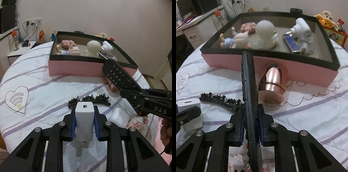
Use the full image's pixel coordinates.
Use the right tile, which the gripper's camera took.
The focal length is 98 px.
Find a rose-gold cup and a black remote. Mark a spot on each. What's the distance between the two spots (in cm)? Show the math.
Rose-gold cup: pixel (272, 85), depth ≈ 13.6 cm
Black remote: pixel (248, 85), depth ≈ 10.0 cm
Offset in the image plane ≈ 3.3 cm
Depth offset = 13.6 - 10.0 = 3.6 cm
Distance = sqrt(offset in the image plane^2 + depth offset^2) = sqrt(3.3^2 + 3.6^2) = 4.9 cm
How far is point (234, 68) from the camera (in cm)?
20.8
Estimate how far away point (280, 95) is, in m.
0.133
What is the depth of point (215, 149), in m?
0.051
